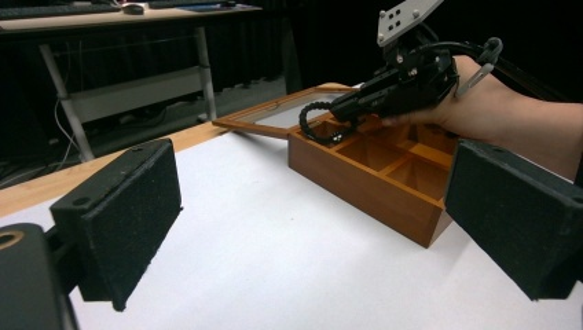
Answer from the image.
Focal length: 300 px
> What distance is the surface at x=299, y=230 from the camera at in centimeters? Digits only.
30.2
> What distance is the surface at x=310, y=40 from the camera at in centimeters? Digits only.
116.9
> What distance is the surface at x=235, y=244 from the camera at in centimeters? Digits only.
28.7
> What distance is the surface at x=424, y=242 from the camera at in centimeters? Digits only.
28.0
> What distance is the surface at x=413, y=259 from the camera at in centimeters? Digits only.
27.1
